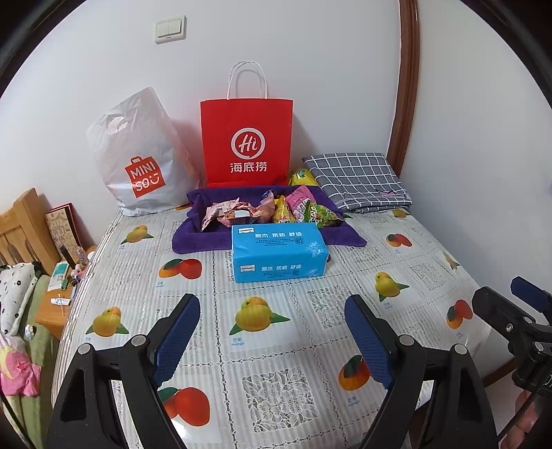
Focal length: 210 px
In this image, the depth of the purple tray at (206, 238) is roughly 389 mm.
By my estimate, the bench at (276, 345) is 260 mm from the camera.
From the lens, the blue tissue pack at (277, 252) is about 327 mm away.
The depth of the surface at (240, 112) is 437 mm.
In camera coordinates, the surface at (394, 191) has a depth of 620 mm.
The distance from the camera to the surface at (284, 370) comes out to 232 mm.
